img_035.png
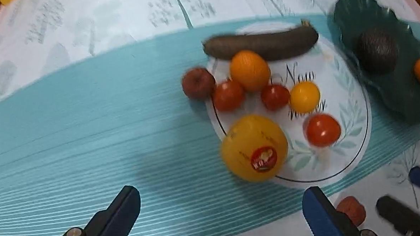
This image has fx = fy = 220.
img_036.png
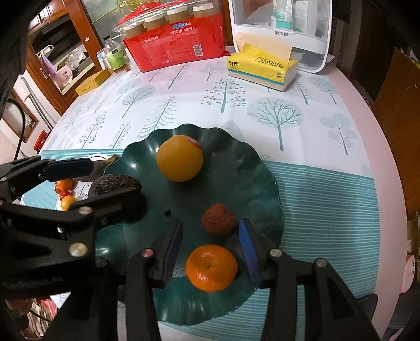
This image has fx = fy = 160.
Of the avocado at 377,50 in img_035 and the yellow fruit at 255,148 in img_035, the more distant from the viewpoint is the avocado.
